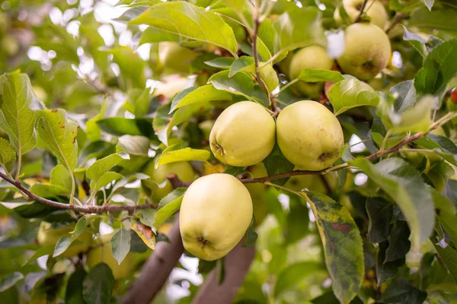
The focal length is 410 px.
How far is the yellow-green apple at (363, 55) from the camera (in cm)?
82.4
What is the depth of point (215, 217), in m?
0.609
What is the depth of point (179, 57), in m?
1.034
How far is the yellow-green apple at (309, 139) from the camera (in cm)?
61.7
